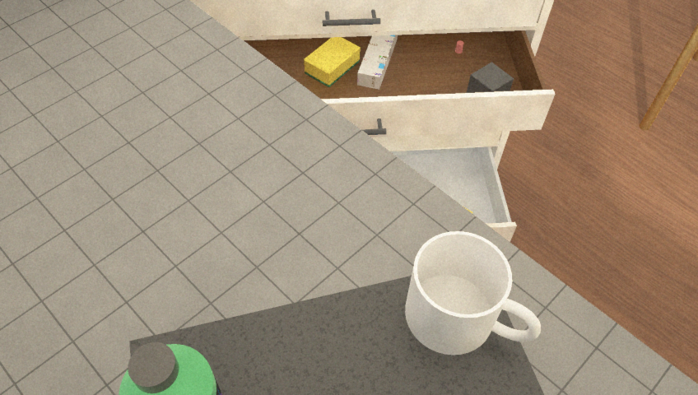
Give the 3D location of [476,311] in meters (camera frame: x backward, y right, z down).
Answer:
(-0.591, 0.121, 0.107)

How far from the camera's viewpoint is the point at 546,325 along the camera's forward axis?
589mm

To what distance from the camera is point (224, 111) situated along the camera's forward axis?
743mm

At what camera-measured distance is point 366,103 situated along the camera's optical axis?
3.735 ft

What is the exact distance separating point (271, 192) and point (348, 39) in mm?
793

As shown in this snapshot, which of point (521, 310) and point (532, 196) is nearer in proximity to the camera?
point (521, 310)

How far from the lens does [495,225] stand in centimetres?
141.2

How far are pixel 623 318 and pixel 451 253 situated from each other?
3.306 feet

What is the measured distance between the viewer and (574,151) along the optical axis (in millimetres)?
1701

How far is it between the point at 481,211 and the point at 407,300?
1022 mm

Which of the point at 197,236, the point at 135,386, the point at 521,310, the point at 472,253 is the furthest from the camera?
the point at 197,236

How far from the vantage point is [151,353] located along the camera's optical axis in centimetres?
41.1

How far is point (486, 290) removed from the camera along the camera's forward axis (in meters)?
0.591

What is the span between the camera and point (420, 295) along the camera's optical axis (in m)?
0.523

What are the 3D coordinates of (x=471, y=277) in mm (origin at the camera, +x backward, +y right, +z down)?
(-602, 117, 77)

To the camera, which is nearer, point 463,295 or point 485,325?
point 485,325

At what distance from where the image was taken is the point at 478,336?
0.545m

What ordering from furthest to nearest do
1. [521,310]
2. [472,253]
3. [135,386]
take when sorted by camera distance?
1. [472,253]
2. [521,310]
3. [135,386]

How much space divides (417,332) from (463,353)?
0.150ft

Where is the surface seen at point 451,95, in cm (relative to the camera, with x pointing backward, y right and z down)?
(-114.8, 18.8, -18.6)

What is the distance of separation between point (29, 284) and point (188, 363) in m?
0.261

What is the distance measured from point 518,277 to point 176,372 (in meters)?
0.350
